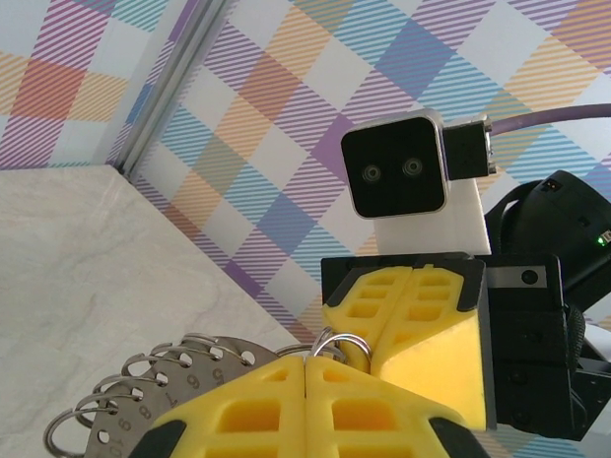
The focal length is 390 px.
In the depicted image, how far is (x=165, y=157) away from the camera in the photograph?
782 millimetres

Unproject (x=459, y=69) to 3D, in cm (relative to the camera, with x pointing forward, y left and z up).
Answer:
(58.8, -23.5, 24.3)

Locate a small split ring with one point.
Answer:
(340, 343)

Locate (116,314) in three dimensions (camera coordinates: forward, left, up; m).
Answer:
(0.483, 0.238, -0.108)

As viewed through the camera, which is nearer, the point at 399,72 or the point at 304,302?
the point at 399,72

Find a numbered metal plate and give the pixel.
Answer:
[141, 413]

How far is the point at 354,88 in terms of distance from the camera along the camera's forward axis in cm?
64.3

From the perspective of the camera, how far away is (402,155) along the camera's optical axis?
0.531 feet

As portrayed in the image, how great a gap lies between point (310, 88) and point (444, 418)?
662mm

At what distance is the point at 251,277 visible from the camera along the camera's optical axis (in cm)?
77.2

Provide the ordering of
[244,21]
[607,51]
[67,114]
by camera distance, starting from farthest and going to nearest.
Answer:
[244,21] > [67,114] > [607,51]

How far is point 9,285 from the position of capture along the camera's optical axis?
423mm

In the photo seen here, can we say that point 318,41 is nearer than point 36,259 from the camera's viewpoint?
No

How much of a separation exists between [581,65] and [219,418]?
0.674 metres

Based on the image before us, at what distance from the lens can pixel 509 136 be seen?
1.920 feet

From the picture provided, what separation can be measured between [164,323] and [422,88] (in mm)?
521

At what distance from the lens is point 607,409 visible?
236 millimetres

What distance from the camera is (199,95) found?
732mm

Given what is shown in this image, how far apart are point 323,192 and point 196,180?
0.262m
